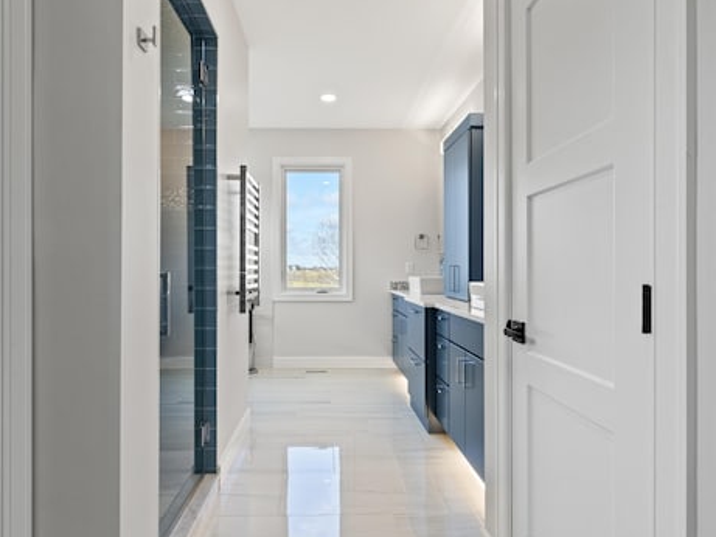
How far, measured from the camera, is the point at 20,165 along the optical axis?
126cm

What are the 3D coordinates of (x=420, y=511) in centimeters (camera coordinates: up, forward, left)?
(-107, 253, -27)

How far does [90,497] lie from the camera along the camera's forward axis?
136 cm

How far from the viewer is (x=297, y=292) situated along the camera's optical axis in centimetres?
618

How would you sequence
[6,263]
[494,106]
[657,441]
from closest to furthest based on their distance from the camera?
1. [657,441]
2. [6,263]
3. [494,106]

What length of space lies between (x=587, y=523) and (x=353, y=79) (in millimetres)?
3976

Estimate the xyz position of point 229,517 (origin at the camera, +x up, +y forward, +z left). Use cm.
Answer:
(-107, 243, 55)

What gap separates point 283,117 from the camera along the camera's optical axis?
5.70 m

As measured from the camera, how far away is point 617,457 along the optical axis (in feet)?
3.97

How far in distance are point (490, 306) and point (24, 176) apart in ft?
4.79

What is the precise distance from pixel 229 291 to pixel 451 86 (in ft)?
9.05

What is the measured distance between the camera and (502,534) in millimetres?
1863

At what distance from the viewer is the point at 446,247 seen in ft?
14.5

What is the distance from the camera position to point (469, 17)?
3509mm

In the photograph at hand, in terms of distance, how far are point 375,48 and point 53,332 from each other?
3303 millimetres

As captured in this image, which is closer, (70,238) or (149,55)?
(70,238)

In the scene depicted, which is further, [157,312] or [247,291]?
[247,291]

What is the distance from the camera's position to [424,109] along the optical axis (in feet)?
17.8

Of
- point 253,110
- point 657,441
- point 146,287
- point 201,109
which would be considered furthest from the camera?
point 253,110

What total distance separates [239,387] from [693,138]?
9.93 feet

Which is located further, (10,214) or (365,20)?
(365,20)

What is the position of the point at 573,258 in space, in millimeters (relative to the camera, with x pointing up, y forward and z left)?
(25, 1416, -522)

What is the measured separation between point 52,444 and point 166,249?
3.29 ft
